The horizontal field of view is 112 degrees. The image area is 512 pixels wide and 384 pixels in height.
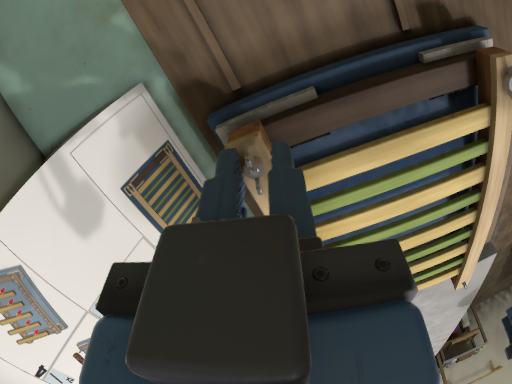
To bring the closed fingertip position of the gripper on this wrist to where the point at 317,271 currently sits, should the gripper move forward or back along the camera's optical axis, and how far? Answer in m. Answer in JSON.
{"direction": "back", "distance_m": 0.090}

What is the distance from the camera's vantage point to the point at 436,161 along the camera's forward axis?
19.3cm

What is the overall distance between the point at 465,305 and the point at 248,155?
749 millimetres

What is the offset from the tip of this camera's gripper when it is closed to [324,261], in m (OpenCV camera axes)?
(0.018, 0.036, -0.088)

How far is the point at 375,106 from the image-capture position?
0.608ft

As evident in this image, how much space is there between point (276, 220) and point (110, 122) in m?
0.202

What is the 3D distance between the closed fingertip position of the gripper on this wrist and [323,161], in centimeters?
6.6

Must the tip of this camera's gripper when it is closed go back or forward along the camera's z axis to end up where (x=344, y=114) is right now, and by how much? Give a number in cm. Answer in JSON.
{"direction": "forward", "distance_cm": 3.4}

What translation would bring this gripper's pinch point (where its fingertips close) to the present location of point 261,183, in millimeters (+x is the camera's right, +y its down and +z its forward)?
(3, 10, 32)

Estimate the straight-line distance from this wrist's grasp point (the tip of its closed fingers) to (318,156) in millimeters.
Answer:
103

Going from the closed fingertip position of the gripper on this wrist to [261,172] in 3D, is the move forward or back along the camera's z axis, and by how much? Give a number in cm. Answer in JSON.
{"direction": "forward", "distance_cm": 2.4}

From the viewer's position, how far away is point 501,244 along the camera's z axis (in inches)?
72.80

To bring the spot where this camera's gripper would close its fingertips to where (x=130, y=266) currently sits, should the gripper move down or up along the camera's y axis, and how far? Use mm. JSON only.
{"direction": "down", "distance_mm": 41}

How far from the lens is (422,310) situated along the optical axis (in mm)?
485

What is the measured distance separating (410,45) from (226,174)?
0.188 m

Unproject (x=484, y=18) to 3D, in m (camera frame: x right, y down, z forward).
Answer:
(0.229, -0.174, 0.150)

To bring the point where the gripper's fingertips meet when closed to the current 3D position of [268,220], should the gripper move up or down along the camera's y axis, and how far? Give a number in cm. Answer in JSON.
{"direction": "down", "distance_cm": 2.2}

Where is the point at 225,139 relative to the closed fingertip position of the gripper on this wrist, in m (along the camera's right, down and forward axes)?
(-0.027, -0.029, 0.064)

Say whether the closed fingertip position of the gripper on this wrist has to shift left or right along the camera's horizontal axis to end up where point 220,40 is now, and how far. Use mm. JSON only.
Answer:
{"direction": "left", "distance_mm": 30}

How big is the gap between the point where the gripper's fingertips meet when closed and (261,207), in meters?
0.064
